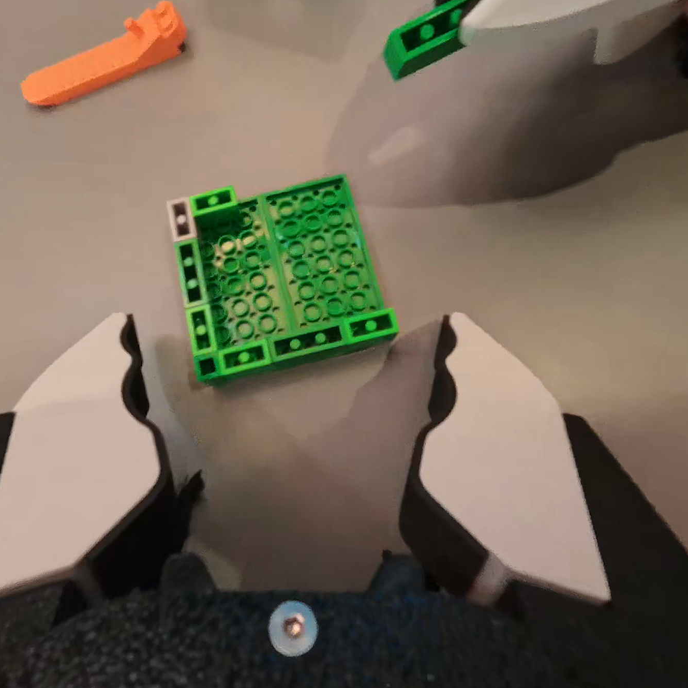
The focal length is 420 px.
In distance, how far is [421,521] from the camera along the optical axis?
0.07 m

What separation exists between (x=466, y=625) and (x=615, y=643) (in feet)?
0.07

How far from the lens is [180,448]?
136mm

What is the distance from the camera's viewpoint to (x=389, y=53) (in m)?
0.11

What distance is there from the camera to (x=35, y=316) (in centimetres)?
14.3

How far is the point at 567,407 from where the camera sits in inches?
5.74

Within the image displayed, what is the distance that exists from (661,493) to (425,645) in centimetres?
12.5

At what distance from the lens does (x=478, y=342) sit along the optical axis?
4.45 inches

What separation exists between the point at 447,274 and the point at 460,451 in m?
0.09

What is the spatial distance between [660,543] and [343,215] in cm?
12.2

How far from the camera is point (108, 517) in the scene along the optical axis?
2.42 inches

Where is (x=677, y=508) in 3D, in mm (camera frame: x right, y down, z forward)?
(98, 49, 140)

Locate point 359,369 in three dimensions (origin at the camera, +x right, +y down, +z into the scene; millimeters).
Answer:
(4, 9, 145)

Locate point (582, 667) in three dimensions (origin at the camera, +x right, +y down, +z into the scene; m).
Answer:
(0.028, 0.038, 0.055)

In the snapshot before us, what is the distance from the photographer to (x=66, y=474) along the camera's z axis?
6.7cm

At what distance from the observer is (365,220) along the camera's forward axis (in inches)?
6.18
